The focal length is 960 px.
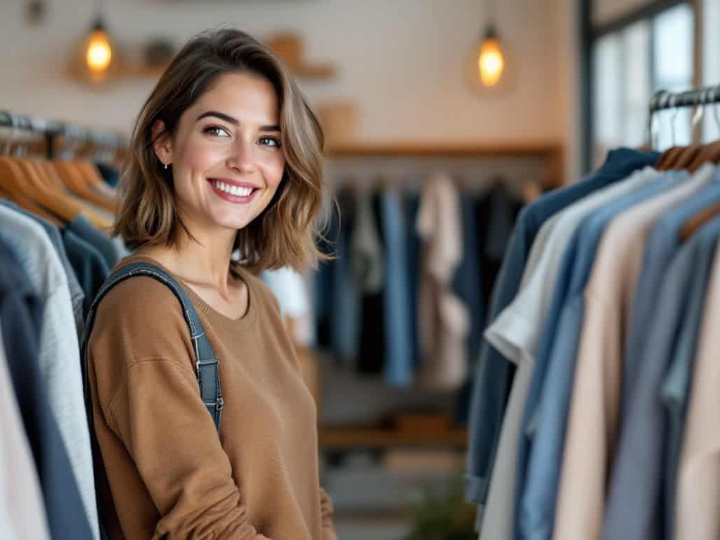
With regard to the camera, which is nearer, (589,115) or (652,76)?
(652,76)

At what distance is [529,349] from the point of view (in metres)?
1.49

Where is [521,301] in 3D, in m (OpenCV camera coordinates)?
(0.25, 0.05, 1.49)

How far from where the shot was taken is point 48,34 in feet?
16.3

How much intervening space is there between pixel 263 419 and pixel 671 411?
587 millimetres

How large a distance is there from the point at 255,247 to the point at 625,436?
0.83 metres

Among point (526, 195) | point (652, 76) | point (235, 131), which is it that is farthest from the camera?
point (526, 195)

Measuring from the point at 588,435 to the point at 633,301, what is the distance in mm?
198

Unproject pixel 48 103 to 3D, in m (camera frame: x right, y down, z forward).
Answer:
(-1.64, -0.87, 4.98)

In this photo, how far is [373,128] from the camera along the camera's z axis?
5078 millimetres

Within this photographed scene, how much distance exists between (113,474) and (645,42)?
3.34 meters

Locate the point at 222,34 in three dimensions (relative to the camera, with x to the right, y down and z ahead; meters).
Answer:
(-0.23, -0.39, 1.56)

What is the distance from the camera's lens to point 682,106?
72.0 inches

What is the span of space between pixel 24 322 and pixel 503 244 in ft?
11.5

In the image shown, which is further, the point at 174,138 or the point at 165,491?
the point at 174,138

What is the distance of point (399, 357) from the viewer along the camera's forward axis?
4.52m

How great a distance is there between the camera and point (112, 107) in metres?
5.00

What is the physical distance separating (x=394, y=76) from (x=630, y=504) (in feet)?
13.2

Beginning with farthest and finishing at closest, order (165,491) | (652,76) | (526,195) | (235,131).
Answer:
(526,195)
(652,76)
(235,131)
(165,491)

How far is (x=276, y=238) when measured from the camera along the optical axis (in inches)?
71.5

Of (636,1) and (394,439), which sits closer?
(636,1)

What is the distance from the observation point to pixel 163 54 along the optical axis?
4867 mm

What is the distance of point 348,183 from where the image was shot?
16.3 ft
